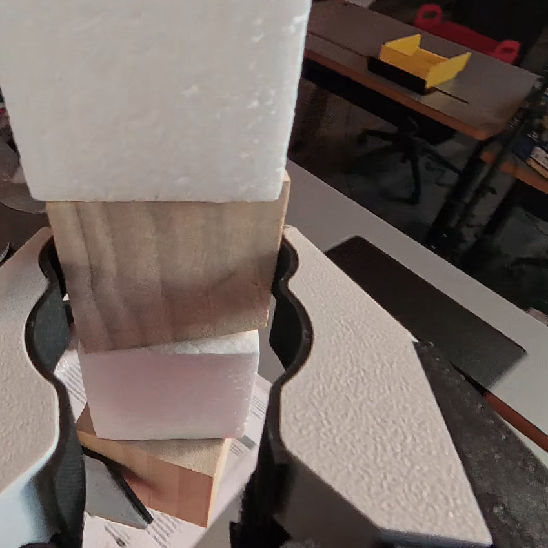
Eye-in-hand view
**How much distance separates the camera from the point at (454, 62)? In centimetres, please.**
202.1

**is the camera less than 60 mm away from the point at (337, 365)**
No.

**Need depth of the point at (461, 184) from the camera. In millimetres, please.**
2272

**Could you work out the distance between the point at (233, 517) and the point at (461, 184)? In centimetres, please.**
206.5

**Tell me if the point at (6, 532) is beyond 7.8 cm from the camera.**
No.

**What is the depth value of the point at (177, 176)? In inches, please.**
3.7

